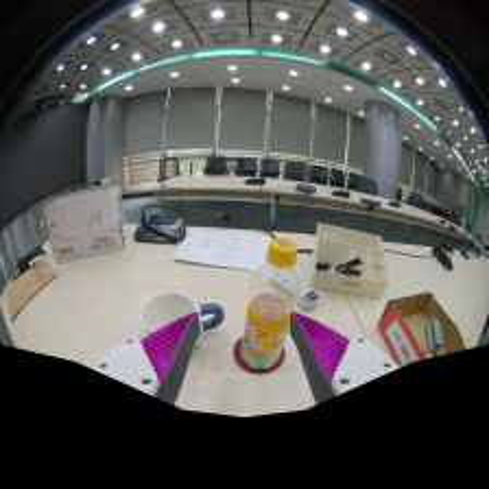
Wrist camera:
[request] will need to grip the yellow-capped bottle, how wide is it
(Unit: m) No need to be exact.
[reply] 0.05 meters.
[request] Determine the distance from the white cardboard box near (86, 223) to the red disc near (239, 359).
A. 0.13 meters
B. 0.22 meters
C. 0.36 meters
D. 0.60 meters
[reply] D.
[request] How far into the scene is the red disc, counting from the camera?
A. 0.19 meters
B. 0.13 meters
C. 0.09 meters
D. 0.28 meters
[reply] D.
